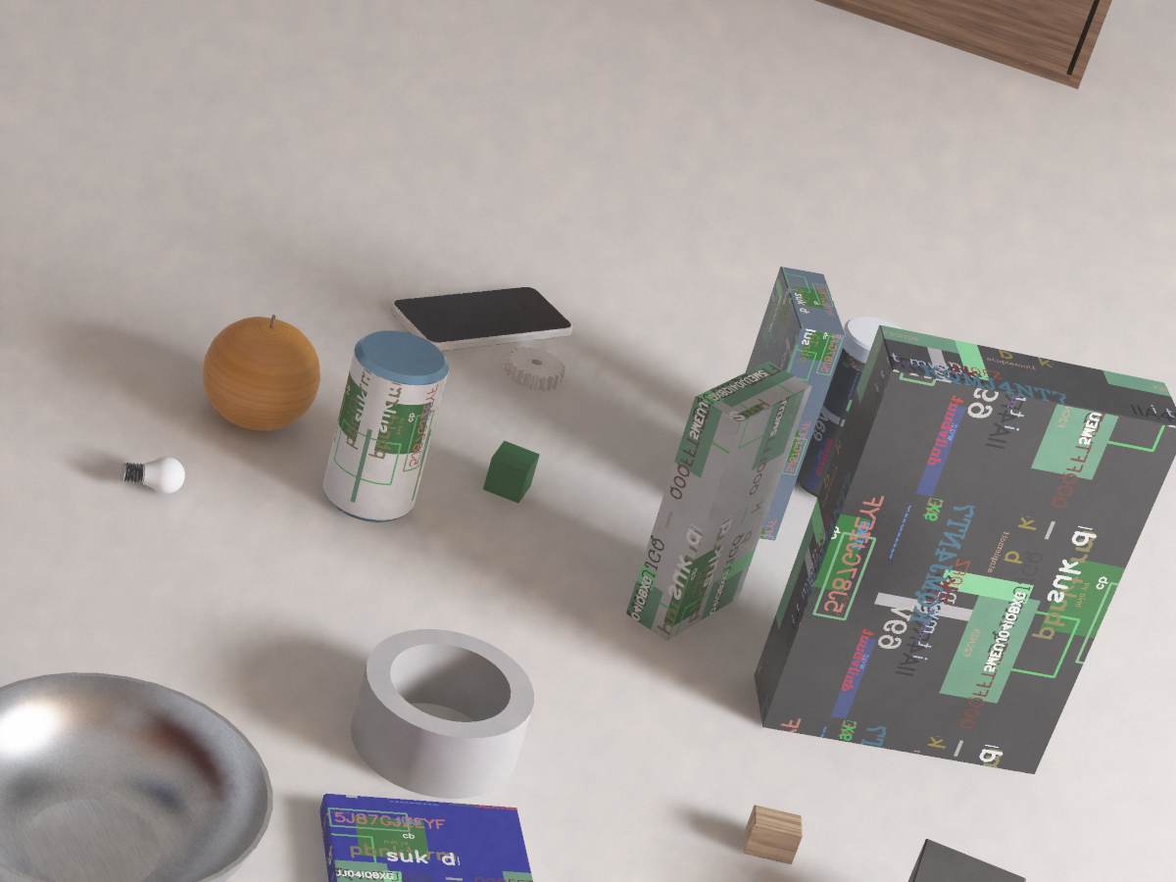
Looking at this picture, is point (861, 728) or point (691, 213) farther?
point (691, 213)

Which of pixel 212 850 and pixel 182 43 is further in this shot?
pixel 182 43

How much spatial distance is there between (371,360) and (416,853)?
384 millimetres

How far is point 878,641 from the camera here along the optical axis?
1625 millimetres

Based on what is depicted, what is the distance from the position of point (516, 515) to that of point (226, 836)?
452 millimetres

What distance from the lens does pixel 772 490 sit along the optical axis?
173.0 cm

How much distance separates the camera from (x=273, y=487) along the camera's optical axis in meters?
1.75

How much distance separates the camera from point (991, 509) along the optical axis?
1.57 m

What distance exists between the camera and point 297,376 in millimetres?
1773

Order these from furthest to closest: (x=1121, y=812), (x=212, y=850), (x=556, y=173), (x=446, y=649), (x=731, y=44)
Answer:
(x=731, y=44) > (x=556, y=173) > (x=1121, y=812) > (x=446, y=649) > (x=212, y=850)

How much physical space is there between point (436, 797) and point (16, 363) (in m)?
0.51

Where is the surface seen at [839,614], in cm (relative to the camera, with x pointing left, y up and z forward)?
(-16.2, -11.2, 161.2)

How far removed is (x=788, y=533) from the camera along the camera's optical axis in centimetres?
187.4

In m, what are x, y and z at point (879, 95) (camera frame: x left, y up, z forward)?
(-0.311, 0.369, 2.667)

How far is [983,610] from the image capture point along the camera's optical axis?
161.5cm

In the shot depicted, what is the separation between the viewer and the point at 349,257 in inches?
81.39

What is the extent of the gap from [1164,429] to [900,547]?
0.18m
